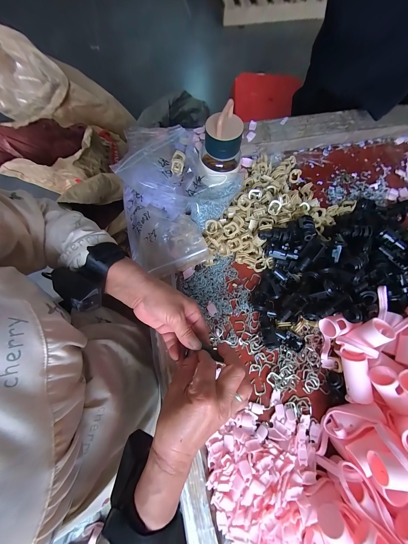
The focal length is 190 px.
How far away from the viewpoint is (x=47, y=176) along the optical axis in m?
0.689

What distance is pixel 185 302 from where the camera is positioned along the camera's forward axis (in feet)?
0.813

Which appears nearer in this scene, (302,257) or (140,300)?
(140,300)

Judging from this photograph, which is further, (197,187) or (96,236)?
(197,187)

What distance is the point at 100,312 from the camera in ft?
1.126

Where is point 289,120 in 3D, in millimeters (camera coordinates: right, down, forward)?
(182, -323, 408)

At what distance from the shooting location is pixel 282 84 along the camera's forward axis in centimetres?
76.1

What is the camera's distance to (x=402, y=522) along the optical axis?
0.223 metres

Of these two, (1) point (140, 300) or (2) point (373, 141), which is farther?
(2) point (373, 141)

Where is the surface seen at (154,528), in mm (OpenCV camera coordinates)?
(-43, 225, 168)

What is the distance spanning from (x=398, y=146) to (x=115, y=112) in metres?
1.073

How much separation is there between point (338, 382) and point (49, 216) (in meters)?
0.482

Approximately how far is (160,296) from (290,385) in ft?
0.852

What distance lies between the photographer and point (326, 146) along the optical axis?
0.432m

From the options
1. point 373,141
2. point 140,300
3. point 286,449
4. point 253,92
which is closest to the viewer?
point 140,300

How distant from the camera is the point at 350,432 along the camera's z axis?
0.271 meters

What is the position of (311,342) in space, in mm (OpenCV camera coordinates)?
(187, 122, 333)

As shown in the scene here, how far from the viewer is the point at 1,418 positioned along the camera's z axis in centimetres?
14.3

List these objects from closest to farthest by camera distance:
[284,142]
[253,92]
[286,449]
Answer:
[286,449], [284,142], [253,92]

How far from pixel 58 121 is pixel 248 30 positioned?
198.9 cm

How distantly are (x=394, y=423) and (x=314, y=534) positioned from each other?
18.0 centimetres

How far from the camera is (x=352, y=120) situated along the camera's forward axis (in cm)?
41.5
